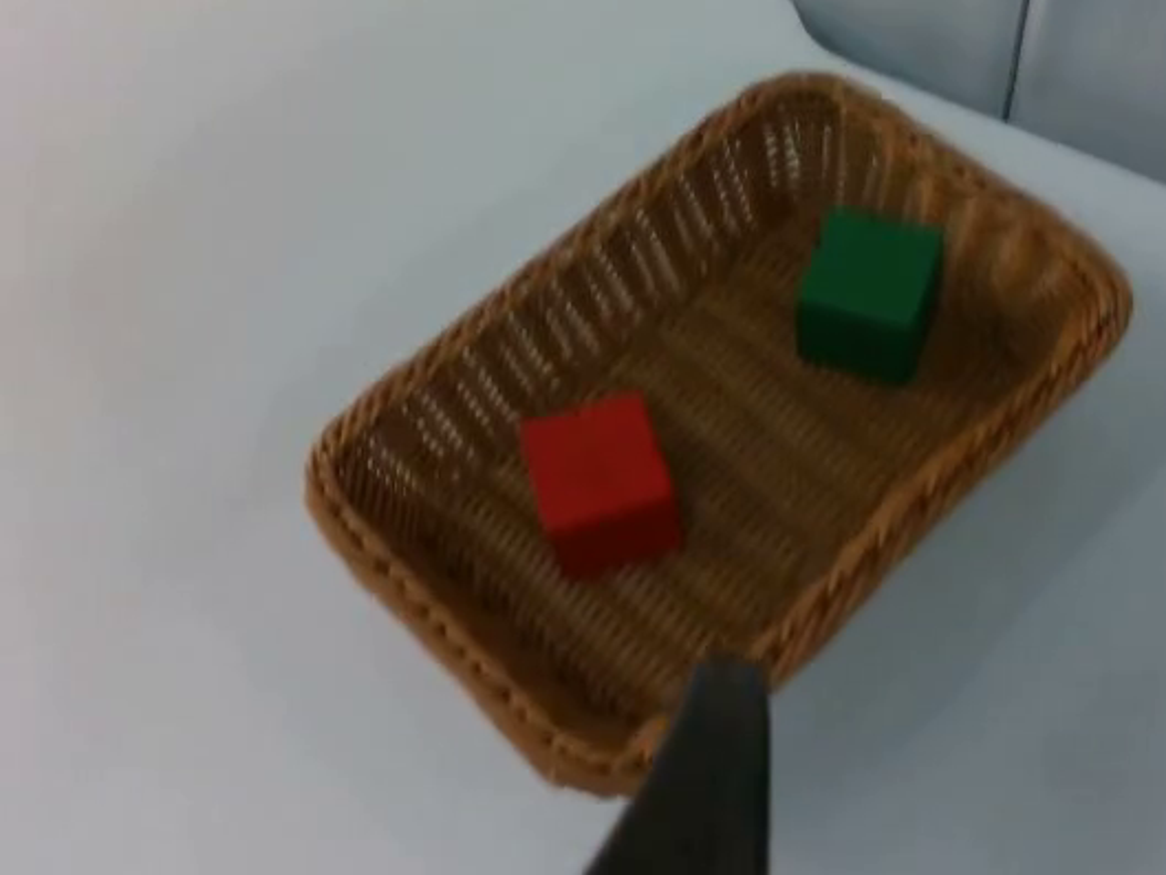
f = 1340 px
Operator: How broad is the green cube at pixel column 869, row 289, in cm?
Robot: 5.3 cm
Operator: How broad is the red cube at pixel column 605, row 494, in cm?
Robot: 4.8 cm
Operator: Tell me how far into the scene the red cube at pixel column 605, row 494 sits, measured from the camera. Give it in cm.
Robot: 49.0 cm
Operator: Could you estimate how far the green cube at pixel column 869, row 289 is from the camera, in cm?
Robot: 52.8 cm
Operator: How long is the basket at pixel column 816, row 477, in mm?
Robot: 287 mm
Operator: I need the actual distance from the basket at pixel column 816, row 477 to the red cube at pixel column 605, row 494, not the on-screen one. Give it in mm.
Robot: 98 mm
